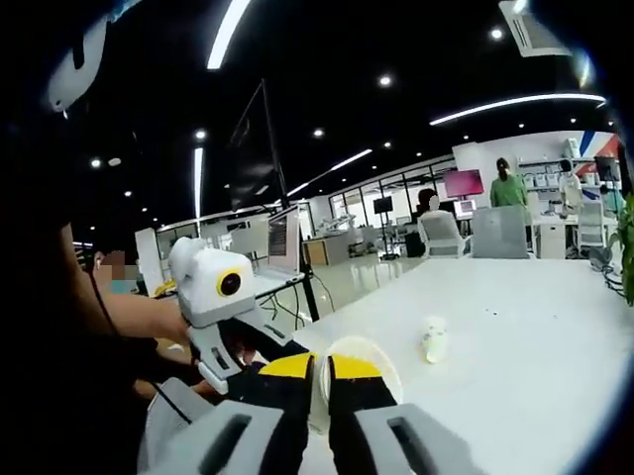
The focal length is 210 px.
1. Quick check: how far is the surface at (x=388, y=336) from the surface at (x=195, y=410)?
46.6 centimetres.
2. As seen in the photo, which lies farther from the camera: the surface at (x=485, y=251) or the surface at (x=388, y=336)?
The surface at (x=485, y=251).
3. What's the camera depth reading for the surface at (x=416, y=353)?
39.1 centimetres.
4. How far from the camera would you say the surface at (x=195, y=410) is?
19.7 centimetres.
